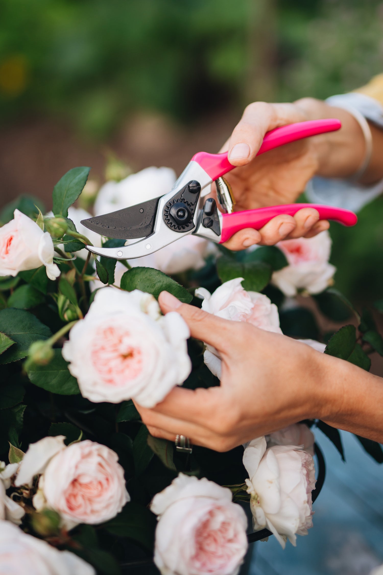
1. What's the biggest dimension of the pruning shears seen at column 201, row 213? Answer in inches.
8.5
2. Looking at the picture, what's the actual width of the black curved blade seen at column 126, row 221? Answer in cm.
2.4
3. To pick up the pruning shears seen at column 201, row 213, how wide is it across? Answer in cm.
6.6
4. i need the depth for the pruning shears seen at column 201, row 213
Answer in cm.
49.5
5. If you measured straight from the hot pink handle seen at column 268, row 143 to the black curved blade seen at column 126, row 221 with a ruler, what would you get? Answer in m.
0.142
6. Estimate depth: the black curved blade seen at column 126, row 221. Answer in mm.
474
